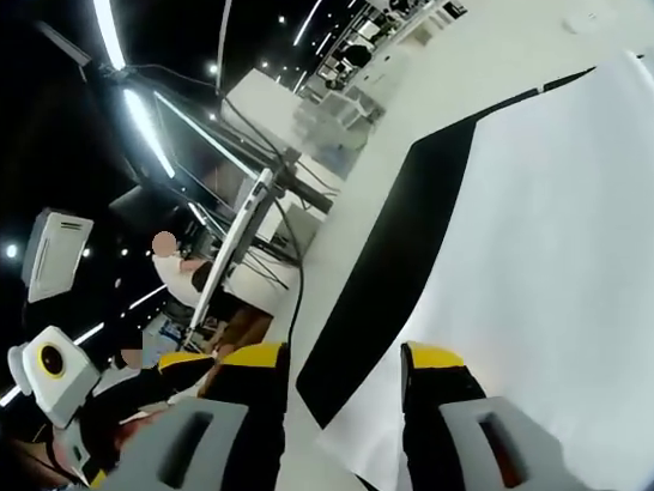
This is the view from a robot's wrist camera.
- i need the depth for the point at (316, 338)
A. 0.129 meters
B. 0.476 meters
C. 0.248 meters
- C
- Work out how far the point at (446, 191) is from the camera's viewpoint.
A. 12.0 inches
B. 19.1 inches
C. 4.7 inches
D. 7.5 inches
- D
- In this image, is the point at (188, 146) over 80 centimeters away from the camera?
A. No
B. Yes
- A
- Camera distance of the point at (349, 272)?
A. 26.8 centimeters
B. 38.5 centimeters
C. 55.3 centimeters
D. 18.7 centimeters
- A
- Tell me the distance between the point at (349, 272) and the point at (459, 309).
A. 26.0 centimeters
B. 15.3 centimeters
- B
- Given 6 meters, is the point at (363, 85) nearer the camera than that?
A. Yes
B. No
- A
